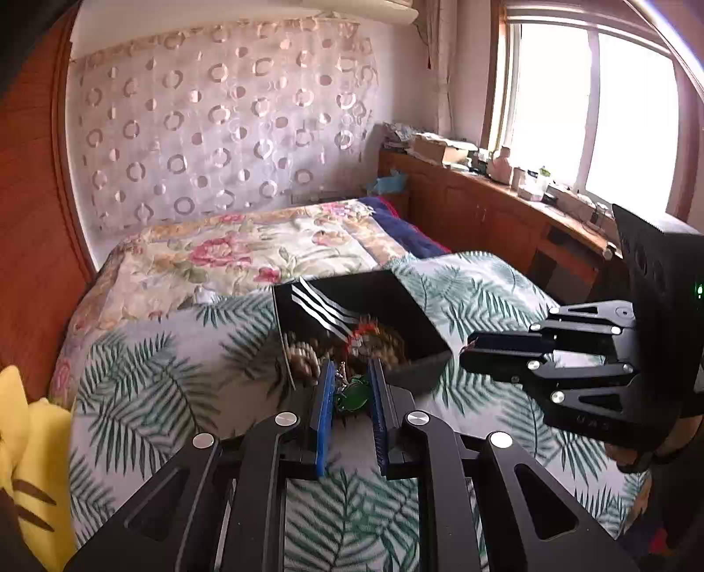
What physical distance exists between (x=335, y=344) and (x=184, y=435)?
0.533 feet

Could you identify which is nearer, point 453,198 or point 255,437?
point 255,437

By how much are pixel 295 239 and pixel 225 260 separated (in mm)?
304

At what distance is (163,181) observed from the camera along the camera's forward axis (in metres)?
1.421

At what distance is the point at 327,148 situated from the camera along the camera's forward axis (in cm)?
182.5

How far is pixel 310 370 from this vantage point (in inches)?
7.34

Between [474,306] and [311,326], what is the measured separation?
0.224m

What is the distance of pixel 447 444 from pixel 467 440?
0.014 metres

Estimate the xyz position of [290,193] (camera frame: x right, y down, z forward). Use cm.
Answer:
(-47.0, -82.1, 195.4)

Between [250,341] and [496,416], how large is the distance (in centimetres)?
25.9

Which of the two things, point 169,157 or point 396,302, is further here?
point 169,157

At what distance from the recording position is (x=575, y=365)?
0.255m

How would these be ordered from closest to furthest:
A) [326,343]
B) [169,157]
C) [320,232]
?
[326,343] → [320,232] → [169,157]

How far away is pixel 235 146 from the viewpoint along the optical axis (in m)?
1.543

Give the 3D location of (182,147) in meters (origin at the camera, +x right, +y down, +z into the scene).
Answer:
(-1.145, -1.031, 1.356)

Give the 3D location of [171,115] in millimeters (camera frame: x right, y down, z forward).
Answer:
(-1188, -1216, 1178)

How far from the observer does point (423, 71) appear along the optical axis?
5.276ft

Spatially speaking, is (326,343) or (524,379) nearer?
(524,379)

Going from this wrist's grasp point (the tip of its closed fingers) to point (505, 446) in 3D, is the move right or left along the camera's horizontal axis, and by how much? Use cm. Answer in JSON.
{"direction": "right", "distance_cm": 4.5}

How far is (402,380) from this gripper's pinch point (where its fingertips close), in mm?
82

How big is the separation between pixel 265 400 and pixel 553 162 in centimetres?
197.5

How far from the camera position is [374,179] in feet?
7.047

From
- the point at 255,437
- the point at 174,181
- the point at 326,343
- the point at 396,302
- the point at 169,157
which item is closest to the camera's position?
the point at 255,437

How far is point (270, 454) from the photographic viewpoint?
0.207 ft

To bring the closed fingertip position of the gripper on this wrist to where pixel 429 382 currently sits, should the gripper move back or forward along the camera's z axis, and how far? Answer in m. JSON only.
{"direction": "forward", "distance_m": 0.089}

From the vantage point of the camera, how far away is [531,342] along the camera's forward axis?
14.6cm

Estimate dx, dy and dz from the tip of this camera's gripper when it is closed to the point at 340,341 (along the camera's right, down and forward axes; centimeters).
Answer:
(-0.9, 0.3, 10.9)
